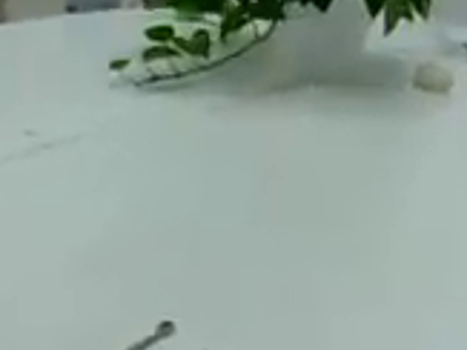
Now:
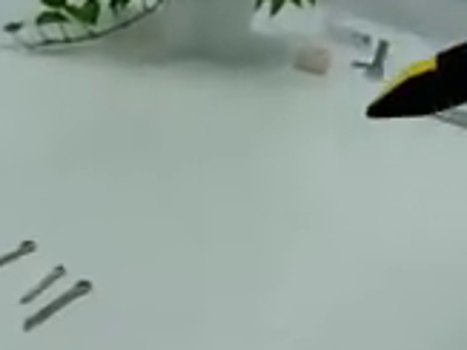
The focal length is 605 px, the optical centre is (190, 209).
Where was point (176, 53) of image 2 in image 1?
[292, 80]
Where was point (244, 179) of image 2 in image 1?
[390, 226]
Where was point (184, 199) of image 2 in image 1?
[331, 256]
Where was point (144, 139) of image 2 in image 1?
[276, 185]
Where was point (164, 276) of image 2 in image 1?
out of view
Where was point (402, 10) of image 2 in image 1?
out of view
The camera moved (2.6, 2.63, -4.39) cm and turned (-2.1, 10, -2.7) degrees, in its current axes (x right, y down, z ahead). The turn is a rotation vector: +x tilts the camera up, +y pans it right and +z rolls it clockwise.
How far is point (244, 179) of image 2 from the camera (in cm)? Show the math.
Match in image 1: (390, 226)
Lens distortion: too large to triangulate
Estimated depth: about 49.7 cm
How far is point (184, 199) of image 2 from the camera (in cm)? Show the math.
Match in image 1: (331, 256)
Lens distortion: small
Corrected for the turn = (331, 256) rotated by (2.1, -10, 2.7) degrees = (221, 237)
Disparity in y = 237 - 199 = 38 px
Pixels from centre = 237 - 209 = 28 px
Depth = (focal length * move down - pixels from centre * move ahead) / disparity = (605 * 2.63 - 28 * (-4.39)) / 38 = (1591.15 - (-122.92)) / 38 = 1714.07 / 38 = 45.1 cm
